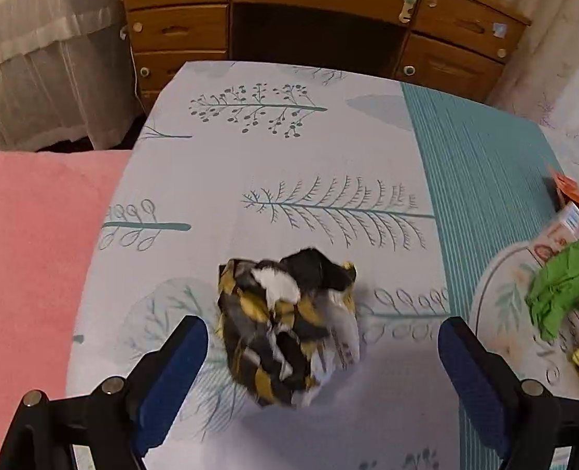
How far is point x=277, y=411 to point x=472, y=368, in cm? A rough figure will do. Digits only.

12

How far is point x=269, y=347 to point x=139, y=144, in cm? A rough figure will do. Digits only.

21

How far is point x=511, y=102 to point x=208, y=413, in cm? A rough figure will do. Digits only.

103

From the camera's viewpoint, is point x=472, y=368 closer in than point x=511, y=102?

Yep.

